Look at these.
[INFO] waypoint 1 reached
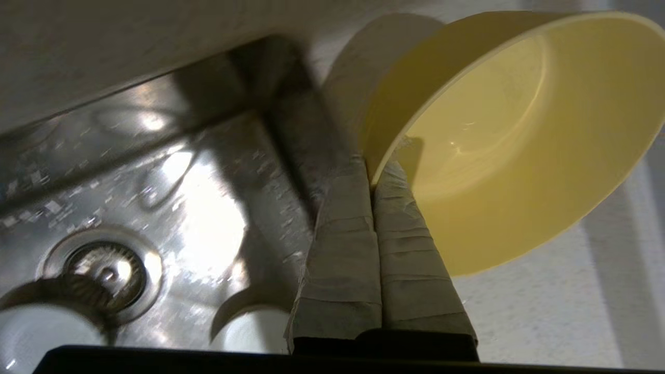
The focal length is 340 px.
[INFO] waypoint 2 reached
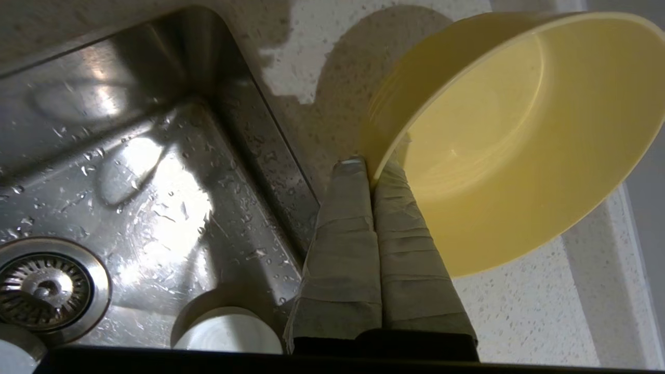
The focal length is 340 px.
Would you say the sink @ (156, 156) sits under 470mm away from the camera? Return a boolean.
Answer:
True
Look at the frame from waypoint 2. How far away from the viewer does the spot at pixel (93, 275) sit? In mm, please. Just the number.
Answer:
356
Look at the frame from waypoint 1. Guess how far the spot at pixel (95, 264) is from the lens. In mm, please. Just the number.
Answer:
379
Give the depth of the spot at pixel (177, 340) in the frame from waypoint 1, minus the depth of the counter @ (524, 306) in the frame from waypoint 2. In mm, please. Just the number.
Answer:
123
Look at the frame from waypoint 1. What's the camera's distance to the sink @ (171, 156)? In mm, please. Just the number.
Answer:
389
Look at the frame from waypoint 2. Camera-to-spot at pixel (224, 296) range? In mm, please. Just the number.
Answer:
403
